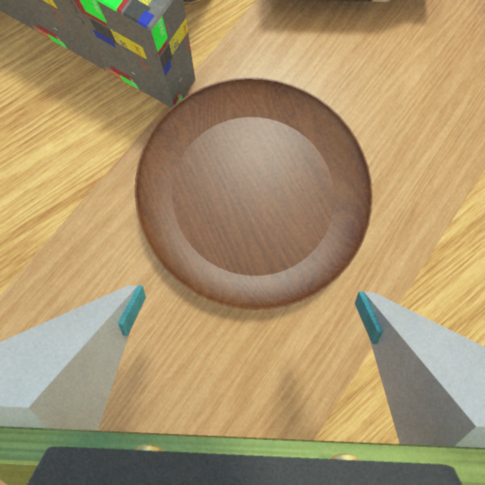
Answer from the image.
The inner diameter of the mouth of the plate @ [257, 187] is 14 cm.
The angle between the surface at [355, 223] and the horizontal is 34 deg.
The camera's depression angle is 83 deg.
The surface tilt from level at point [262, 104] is 24 deg.
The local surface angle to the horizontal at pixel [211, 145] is 0 deg.
